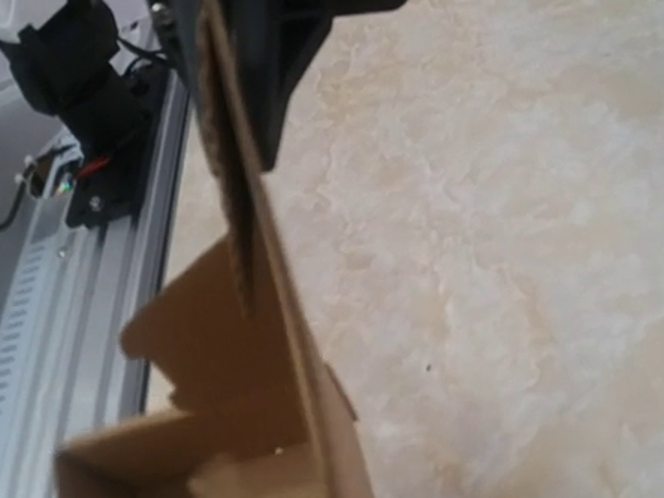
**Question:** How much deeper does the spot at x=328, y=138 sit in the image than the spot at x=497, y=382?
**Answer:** 175 millimeters

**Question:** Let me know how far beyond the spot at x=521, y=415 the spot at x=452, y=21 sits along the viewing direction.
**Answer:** 223 millimeters

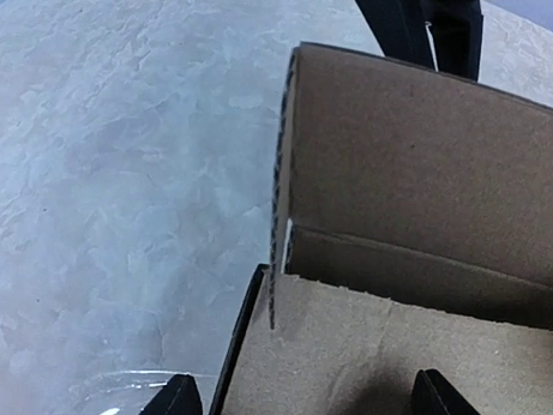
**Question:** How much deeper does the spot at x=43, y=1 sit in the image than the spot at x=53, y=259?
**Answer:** 164 millimeters

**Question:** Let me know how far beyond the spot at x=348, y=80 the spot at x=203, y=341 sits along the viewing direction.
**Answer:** 124 millimeters

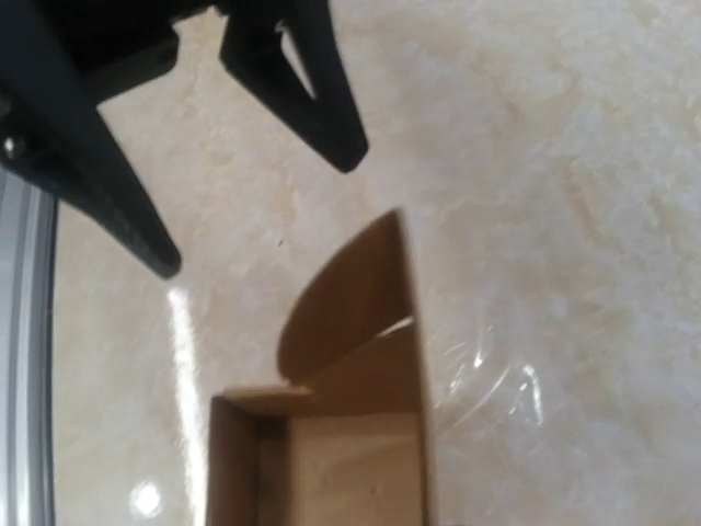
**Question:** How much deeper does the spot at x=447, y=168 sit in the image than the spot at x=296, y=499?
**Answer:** 78 millimeters

